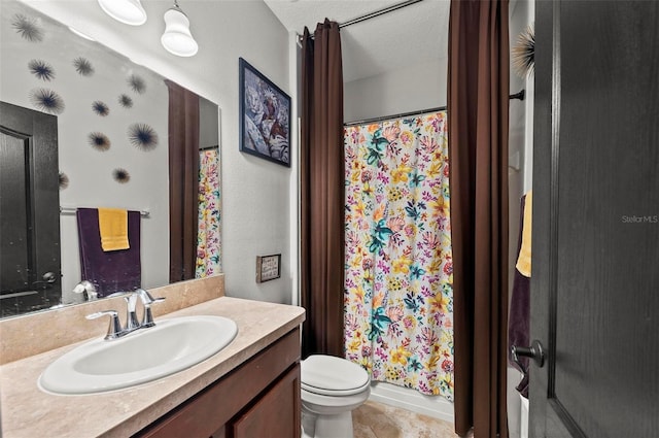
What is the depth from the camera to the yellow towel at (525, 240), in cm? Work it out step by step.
Edge pixels: (527, 192), (524, 276)
True size across the view ~ 33.1 cm
Size in the image = sqrt((527 - 524)**2 + (276 - 192)**2) = 84 px
Focal length ~ 270 px
Distance = focal length * true size / size in the image = 270 * 33.1 / 84 = 106.4 cm
